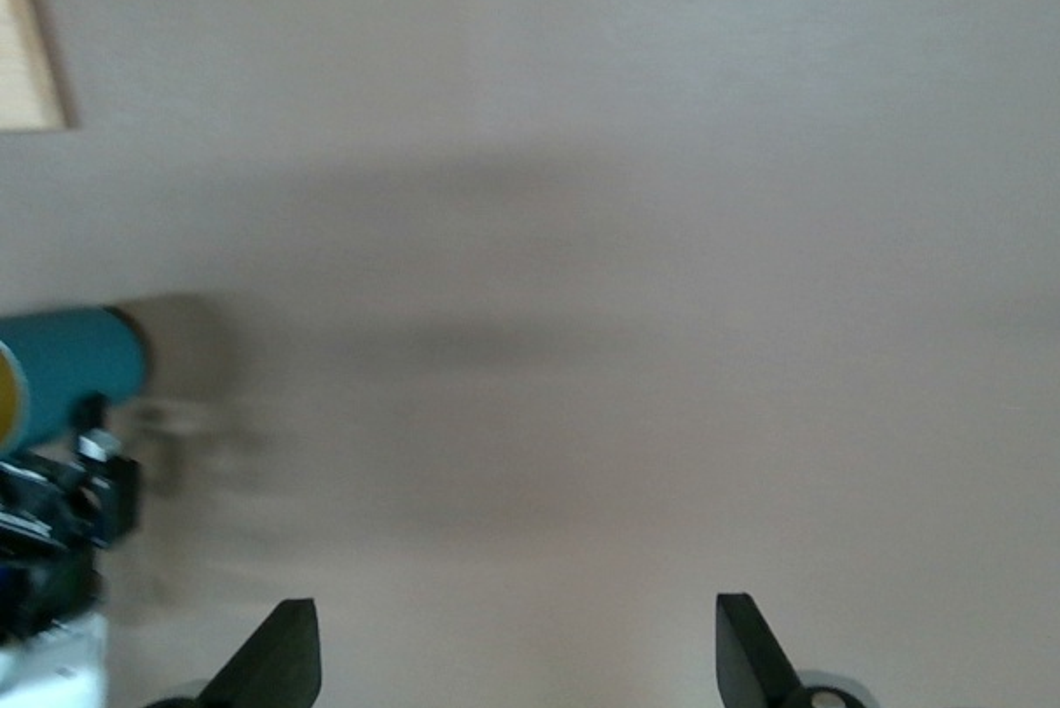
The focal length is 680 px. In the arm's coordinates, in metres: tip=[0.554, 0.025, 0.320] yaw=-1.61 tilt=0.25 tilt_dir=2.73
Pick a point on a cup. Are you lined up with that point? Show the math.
Cup: pixel (70, 364)
Where the gripper would land: (584, 288)
Gap right in the picture ≈ -0.315 m
Gap up in the picture ≈ -0.028 m
Picture right, in the arm's axes = (cos(yaw), sin(yaw)) = (cos(-1.61), sin(-1.61)) = (-0.039, -0.999)
Picture up, in the arm's axes = (-sin(yaw), cos(yaw)) = (0.999, -0.039)
Move = gap right × picture right + gap up × picture up = -0.315 × (-0.039, -0.999) + (-0.028) × (0.999, -0.039) = (-0.016, 0.316) m
New position = tip + move = (0.554, 0.025) + (-0.016, 0.316) = (0.538, 0.341) m
Distance to move = √((-0.016)² + 0.316²) = 0.316 m
Lined up (within 0.02 m)? 0.316 ≥ 0.02, so no
